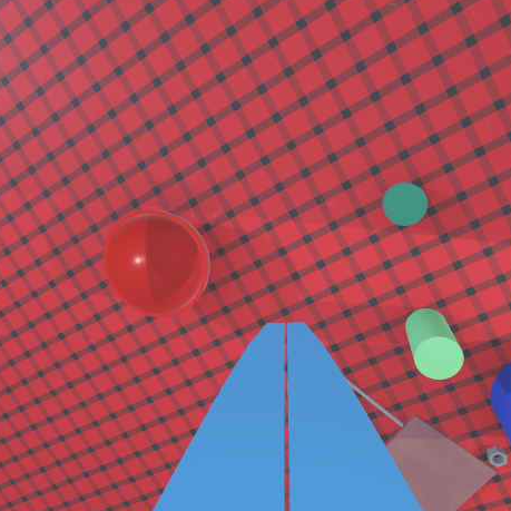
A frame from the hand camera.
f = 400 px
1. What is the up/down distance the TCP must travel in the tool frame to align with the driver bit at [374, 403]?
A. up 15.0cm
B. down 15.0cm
B
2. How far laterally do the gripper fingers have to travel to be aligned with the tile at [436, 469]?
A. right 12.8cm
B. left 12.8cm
A
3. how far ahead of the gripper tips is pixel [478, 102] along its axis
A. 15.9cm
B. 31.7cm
A
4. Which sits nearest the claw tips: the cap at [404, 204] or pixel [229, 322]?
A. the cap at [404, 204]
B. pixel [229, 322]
A
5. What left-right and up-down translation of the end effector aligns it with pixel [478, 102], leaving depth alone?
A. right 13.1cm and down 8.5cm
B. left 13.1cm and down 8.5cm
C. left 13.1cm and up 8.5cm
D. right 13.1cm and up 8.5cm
D
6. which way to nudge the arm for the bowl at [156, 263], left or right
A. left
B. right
A
